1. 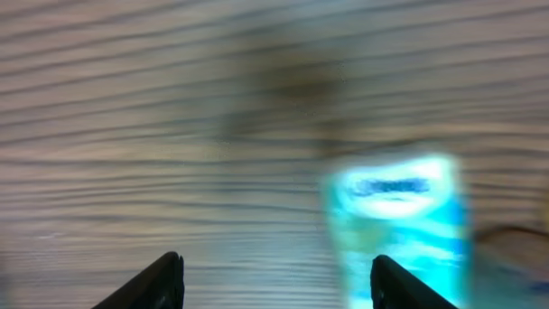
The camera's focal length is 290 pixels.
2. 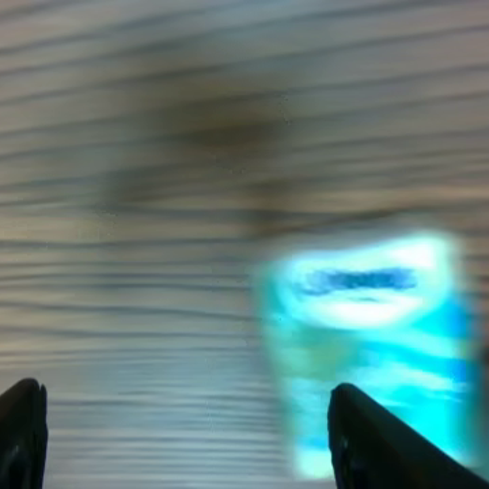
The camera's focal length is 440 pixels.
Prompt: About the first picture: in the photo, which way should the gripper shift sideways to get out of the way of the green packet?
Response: left

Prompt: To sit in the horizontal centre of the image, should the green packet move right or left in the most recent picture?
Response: left

